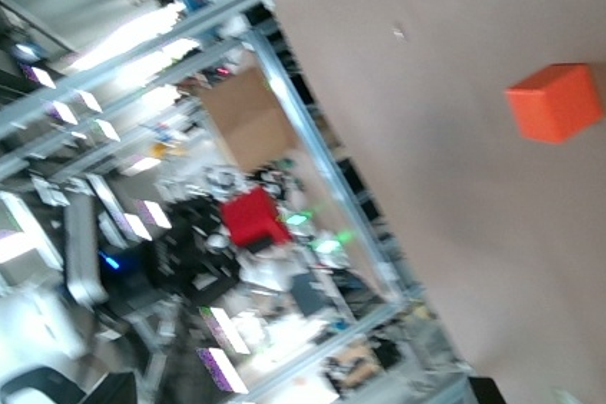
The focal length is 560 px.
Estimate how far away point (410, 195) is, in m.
1.098
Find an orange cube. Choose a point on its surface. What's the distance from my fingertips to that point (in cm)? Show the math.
Where the fingertips would meet: pixel (305, 387), depth ≈ 16.4 cm
Orange cube: pixel (556, 103), depth ≈ 43.9 cm
Forward = object depth - fingertip depth = 43.9 - 16.4 = 27.5 cm
Right of the fingertips ≈ 18.1 cm
Down from the fingertips ≈ -12.5 cm
Distance = √(forward² + right² + down²) = √(27.5² + 18.1² + (-12.5)²) = 35.2 cm
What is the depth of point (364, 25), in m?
0.839
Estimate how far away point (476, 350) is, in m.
1.286
